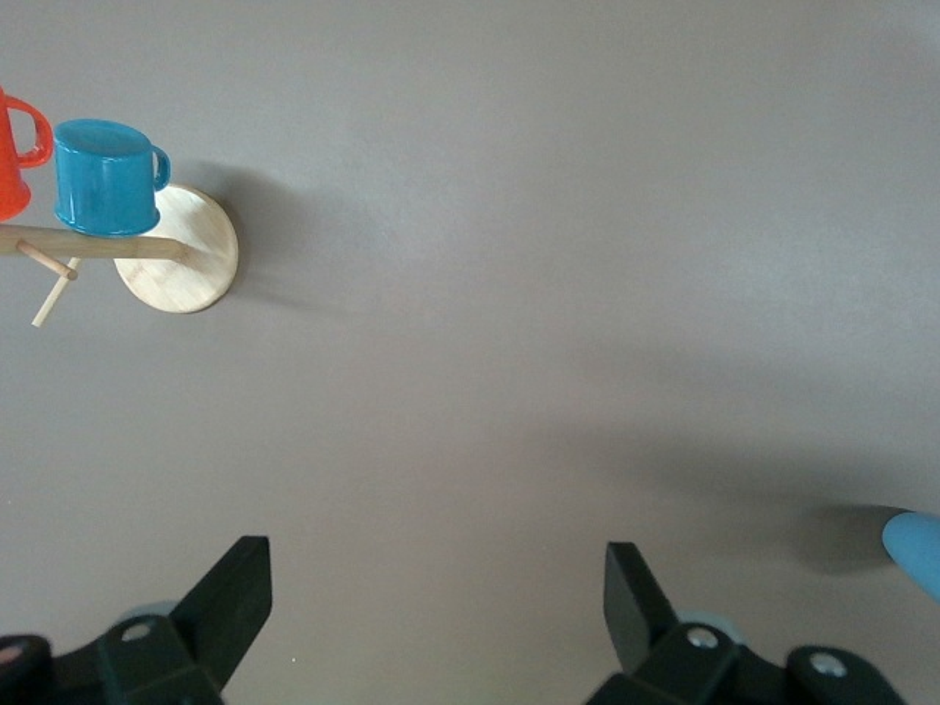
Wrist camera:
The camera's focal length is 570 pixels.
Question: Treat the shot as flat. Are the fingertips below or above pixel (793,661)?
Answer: Above.

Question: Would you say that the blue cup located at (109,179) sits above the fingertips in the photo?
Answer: Yes.

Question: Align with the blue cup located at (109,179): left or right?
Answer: Left.

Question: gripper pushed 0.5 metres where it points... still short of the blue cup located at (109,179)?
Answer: no

